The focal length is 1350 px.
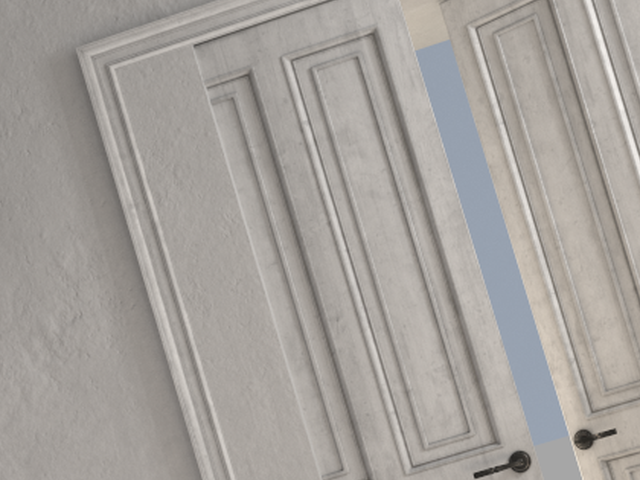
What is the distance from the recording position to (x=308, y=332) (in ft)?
16.6

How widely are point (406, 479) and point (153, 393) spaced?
1000mm

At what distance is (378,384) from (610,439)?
94 centimetres

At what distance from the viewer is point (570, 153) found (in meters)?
5.18

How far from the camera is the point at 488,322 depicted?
4898 millimetres

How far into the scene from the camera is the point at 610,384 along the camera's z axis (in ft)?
16.7

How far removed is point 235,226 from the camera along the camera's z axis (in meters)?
5.12

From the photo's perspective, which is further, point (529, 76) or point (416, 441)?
point (529, 76)

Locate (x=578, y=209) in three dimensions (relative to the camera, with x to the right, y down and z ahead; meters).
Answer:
(0.99, -0.12, 5.17)

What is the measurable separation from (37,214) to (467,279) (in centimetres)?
164

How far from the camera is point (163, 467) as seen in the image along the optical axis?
16.6 ft

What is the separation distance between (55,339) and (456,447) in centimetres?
156

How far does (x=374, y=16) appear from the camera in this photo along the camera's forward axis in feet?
16.8

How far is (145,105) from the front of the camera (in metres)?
5.24

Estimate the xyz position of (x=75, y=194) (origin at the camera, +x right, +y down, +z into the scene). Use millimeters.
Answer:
(-907, -163, 5256)

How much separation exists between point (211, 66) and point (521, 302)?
136ft

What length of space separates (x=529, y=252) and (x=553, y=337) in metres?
0.35

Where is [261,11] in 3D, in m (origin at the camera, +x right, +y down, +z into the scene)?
(-0.21, -0.84, 5.17)

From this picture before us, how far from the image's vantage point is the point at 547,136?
5.24m
